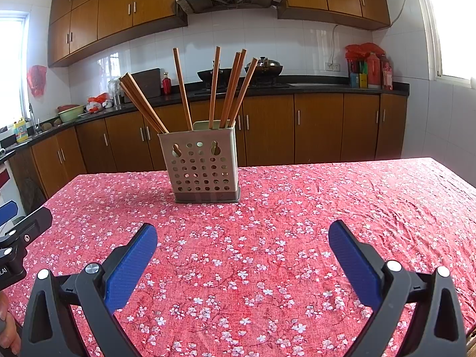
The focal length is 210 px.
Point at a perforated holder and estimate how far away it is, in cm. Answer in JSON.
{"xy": [200, 159], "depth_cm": 34.4}
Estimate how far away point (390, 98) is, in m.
1.38
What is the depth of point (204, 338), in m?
0.15
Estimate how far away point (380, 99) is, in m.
1.38
